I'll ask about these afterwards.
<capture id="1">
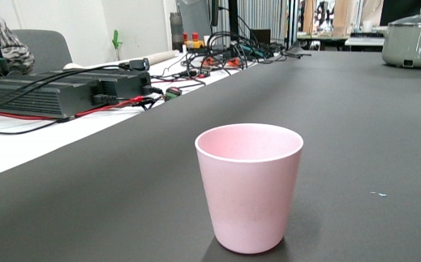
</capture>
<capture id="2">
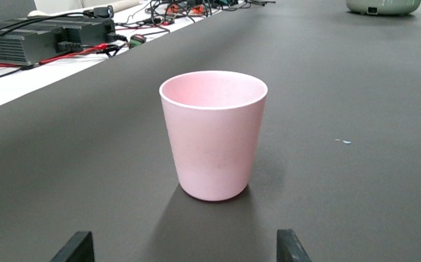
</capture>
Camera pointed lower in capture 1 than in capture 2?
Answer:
no
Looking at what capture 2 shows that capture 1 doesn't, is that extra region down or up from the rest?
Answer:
down
